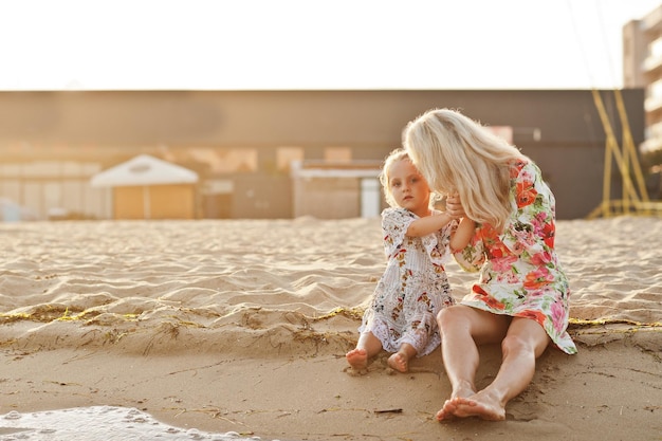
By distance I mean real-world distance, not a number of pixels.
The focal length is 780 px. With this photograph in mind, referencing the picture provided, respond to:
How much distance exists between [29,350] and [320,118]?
20591mm

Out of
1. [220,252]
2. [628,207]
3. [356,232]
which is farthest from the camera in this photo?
[628,207]

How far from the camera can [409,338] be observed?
9.34ft

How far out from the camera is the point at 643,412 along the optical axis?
2.44m

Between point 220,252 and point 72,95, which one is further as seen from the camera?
point 72,95

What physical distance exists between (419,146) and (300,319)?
1064mm

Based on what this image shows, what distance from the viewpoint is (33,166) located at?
2231 centimetres

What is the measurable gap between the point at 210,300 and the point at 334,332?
39.3 inches

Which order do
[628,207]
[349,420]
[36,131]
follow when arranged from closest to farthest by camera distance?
[349,420] → [628,207] → [36,131]

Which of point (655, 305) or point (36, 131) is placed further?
point (36, 131)

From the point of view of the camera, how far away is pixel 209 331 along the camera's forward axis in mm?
3209

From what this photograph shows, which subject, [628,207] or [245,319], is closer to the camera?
[245,319]

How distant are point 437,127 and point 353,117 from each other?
2087 centimetres

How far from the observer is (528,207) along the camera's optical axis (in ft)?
9.23

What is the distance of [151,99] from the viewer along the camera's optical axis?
2358cm

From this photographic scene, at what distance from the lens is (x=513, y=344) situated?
8.48ft

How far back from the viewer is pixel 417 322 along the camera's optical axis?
2.92m

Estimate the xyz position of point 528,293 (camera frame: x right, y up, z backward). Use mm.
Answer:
(706, -261, -2785)

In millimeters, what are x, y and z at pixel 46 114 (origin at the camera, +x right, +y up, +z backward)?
(-8582, 3184, -23422)

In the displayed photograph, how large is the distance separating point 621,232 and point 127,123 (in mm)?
17481

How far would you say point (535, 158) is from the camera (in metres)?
23.1

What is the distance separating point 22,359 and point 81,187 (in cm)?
1968

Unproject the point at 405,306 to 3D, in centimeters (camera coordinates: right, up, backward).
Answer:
(29, -33, -298)
